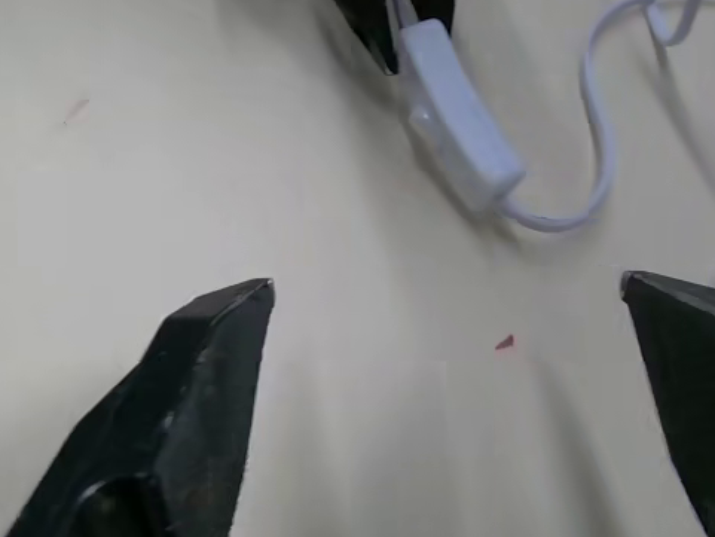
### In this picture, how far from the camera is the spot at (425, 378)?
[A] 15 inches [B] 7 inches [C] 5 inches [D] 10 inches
B

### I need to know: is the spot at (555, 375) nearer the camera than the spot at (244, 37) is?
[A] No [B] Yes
B

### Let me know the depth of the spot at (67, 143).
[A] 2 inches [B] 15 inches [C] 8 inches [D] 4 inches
C

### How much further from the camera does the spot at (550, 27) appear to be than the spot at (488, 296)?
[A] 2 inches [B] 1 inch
A

